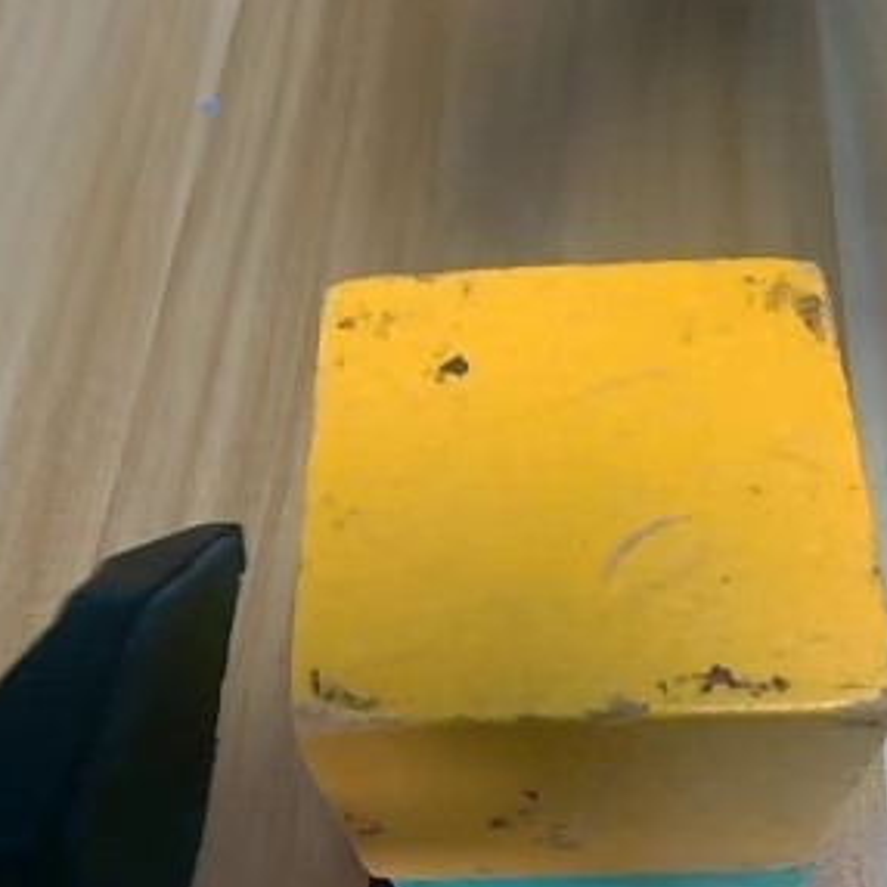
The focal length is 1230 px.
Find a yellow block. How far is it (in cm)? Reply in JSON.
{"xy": [593, 516], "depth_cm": 8.7}
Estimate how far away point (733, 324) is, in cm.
9.5
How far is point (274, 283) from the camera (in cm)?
25.5
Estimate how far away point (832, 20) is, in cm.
28.6
